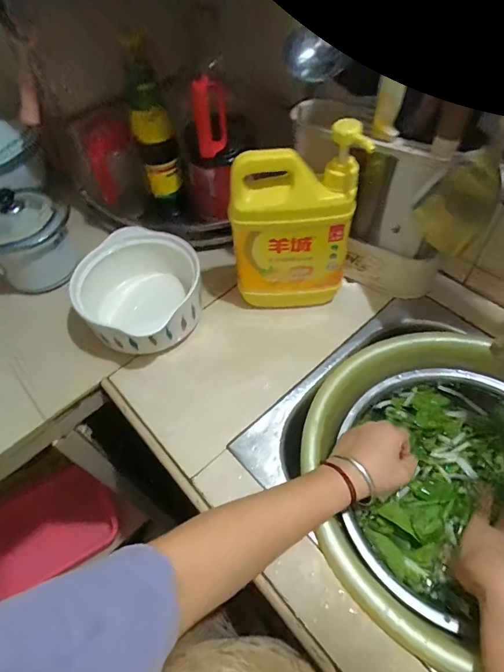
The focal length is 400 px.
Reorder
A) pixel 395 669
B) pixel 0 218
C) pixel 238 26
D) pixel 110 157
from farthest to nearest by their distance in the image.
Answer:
pixel 110 157 > pixel 0 218 > pixel 238 26 > pixel 395 669

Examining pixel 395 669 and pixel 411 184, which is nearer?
pixel 395 669

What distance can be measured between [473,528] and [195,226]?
541 mm

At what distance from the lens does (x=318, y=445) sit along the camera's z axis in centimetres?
47.6

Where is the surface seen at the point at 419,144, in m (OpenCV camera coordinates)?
(0.184, -0.211, 0.435)

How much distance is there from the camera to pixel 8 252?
0.55m

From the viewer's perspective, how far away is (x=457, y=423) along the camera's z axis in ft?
1.70

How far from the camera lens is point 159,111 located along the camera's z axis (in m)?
0.58

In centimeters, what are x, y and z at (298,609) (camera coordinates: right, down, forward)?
(4.4, 26.0, 37.6)

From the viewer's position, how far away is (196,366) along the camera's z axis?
1.802ft

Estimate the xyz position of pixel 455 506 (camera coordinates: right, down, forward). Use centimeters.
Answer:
(23.6, 19.7, 45.8)

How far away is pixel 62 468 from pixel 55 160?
1.665 ft

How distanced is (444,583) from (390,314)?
33.1 cm

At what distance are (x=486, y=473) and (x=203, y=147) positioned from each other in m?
0.57

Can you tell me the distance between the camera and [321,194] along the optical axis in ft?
1.44

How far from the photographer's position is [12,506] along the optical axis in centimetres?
54.2

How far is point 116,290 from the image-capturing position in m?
0.58

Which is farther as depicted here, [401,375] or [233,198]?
[401,375]

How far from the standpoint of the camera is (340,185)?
17.17 inches

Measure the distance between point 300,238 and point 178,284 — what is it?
22.6 centimetres

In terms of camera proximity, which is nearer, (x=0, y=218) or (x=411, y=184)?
(x=411, y=184)

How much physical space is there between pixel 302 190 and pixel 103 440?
44.4cm

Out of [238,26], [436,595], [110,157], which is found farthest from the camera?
[110,157]
